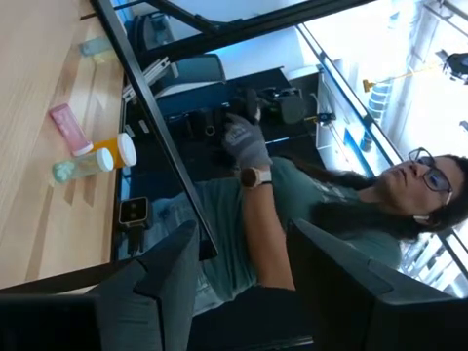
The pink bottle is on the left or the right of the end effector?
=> From what I can see, left.
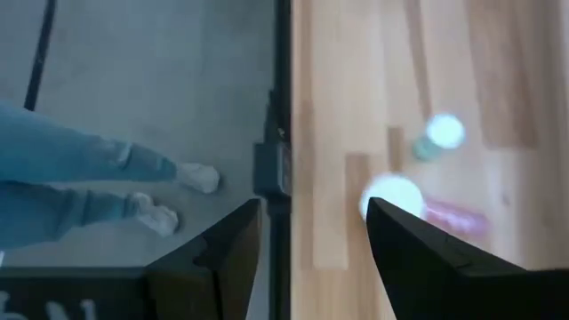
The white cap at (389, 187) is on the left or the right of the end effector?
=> From what I can see, right.
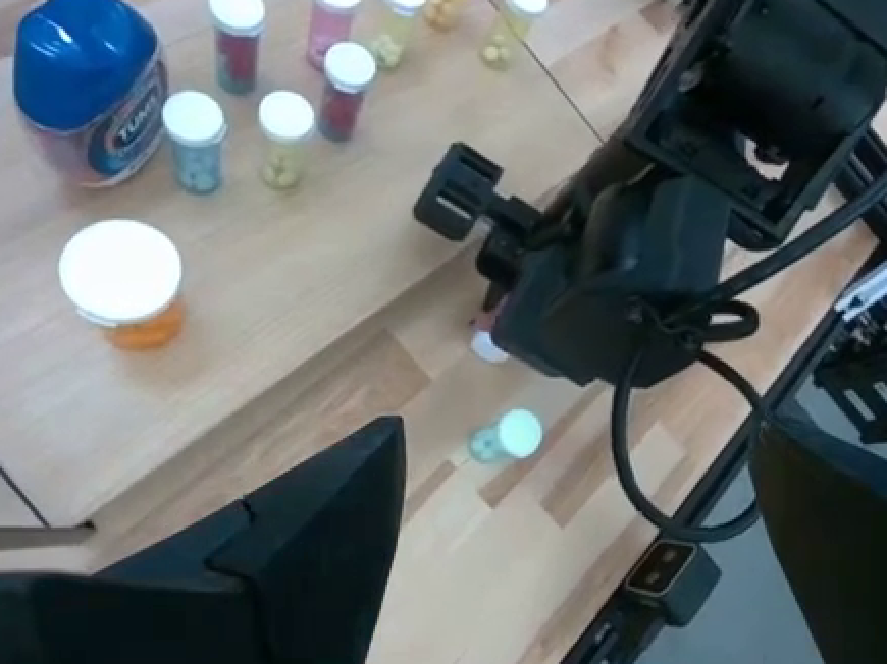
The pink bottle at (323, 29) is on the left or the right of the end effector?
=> From what I can see, left.
